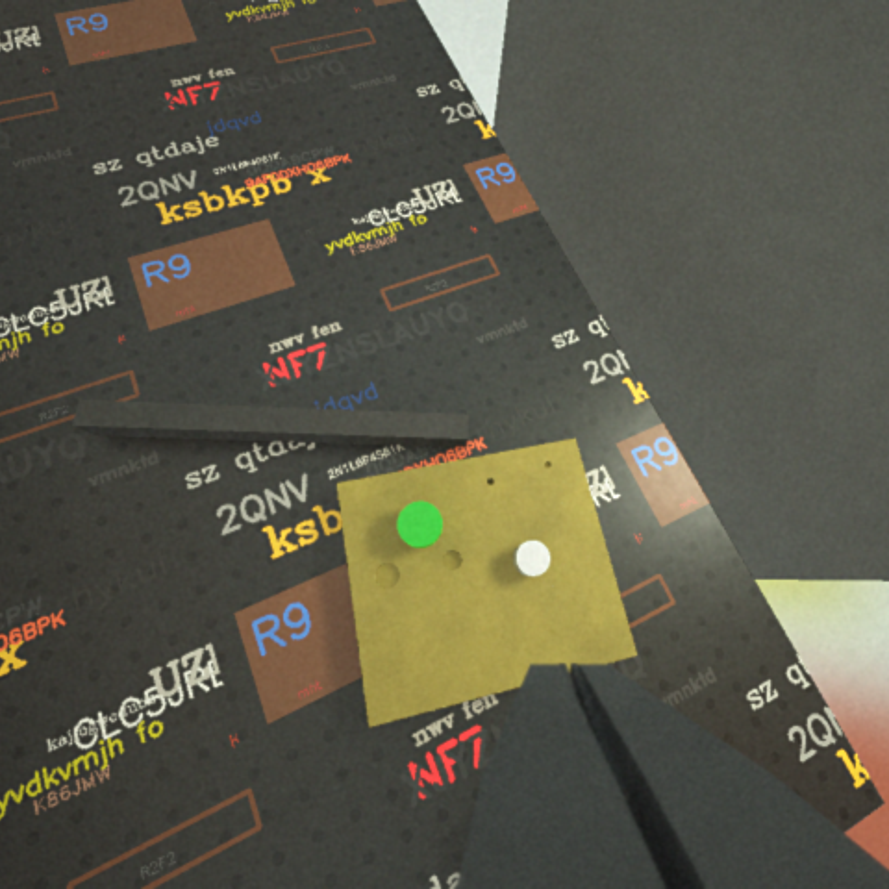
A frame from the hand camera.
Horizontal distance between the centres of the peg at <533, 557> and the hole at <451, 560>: 0.049 m
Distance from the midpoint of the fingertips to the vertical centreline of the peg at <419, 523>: 0.067 m
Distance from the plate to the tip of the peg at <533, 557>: 0.015 m
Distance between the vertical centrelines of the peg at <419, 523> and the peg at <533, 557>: 0.072 m
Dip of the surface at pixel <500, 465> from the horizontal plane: 0 degrees
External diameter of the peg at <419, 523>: 0.027 m
